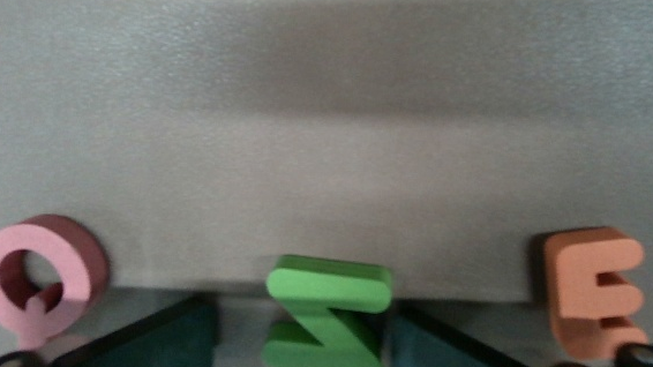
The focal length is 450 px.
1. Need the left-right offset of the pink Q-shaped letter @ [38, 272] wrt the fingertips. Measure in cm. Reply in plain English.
Maybe 7.5cm left.
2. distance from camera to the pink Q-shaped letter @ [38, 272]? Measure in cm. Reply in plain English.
12.6cm from the camera.
